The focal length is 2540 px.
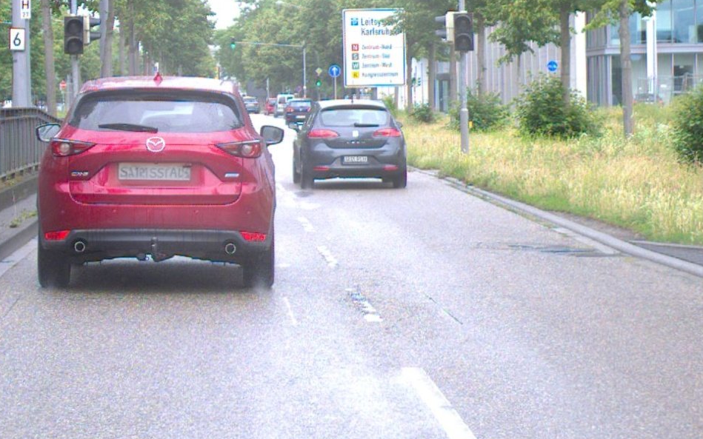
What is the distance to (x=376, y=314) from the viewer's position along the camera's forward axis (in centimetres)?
1783

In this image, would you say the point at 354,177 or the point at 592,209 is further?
the point at 354,177

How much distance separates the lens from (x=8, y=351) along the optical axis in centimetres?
1534

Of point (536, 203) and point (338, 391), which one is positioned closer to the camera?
point (338, 391)

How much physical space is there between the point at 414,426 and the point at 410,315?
19.5 feet

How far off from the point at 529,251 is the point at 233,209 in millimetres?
7911

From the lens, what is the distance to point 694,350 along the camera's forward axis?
50.1 feet

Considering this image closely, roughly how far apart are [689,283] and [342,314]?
181 inches

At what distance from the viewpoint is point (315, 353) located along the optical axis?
15159 mm

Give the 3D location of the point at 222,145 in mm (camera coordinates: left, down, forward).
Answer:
(939, -533, 18468)

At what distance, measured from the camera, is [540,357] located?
15.0m

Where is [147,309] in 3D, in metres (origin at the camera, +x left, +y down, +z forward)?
(1.47, 0.65, 18.26)

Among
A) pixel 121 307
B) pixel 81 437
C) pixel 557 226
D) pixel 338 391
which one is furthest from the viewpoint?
pixel 557 226

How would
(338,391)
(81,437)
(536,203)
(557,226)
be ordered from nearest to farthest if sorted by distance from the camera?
1. (81,437)
2. (338,391)
3. (557,226)
4. (536,203)

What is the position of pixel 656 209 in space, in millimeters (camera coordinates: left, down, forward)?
(-3481, -108, 29056)

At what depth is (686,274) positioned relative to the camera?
22.4 metres

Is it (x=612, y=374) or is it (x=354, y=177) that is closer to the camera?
(x=612, y=374)

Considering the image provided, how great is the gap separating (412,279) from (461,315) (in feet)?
12.1

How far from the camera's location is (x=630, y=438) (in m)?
11.5

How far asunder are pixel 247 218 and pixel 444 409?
6.34m

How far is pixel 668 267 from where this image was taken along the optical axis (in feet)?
77.1

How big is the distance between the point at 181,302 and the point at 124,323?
5.69 feet

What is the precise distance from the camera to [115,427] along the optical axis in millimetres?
11546
